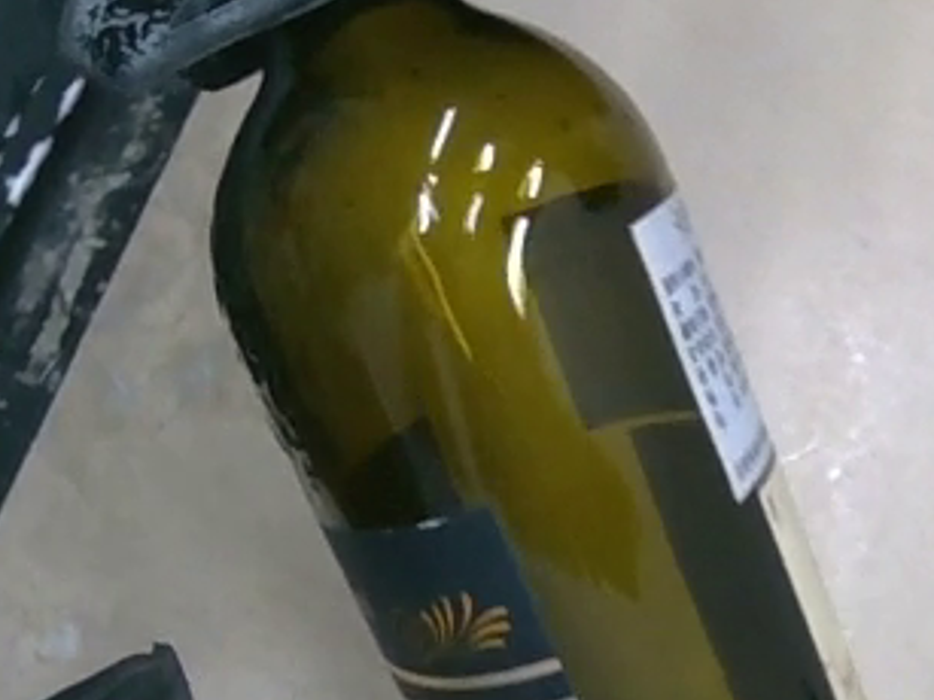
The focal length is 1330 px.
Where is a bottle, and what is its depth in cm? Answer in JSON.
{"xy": [460, 278], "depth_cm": 18.1}
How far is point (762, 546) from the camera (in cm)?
20.2
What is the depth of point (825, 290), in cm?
37.3
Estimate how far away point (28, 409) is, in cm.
30.6
